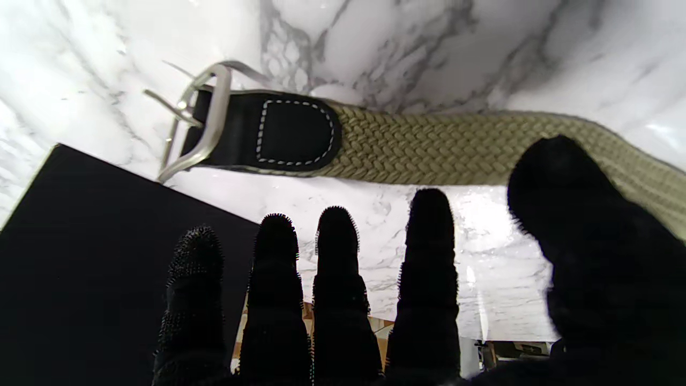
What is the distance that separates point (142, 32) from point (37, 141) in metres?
0.13

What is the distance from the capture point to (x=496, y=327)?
2.171 feet

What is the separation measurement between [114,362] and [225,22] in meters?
0.19

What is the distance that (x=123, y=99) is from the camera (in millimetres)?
133

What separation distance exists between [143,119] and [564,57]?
177 millimetres

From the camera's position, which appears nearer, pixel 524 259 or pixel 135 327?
pixel 135 327

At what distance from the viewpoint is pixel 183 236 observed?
0.20 metres

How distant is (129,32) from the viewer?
103 millimetres

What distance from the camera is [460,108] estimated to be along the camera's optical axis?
0.12 m

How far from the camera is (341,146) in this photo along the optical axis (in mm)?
126

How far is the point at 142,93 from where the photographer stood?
0.13 meters

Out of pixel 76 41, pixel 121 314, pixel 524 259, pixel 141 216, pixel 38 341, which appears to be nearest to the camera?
pixel 76 41

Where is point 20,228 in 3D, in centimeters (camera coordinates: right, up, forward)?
(-16.5, -1.6, 14.9)

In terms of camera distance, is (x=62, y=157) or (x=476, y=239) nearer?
(x=62, y=157)

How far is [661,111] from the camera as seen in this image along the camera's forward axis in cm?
10.9

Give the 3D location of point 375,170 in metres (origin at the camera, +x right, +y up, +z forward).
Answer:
(0.018, 0.012, 0.133)

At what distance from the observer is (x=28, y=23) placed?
103mm

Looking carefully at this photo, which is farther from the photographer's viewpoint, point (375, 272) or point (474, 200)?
point (375, 272)

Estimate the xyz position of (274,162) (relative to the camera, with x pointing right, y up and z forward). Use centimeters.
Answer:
(-2.6, 1.4, 12.5)

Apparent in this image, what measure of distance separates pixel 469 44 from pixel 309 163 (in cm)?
7.2

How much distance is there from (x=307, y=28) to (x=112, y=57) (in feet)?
0.26

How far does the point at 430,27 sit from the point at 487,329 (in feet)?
2.64

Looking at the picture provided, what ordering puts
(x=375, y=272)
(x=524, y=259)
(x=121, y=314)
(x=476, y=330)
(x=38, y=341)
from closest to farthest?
(x=38, y=341)
(x=121, y=314)
(x=524, y=259)
(x=375, y=272)
(x=476, y=330)
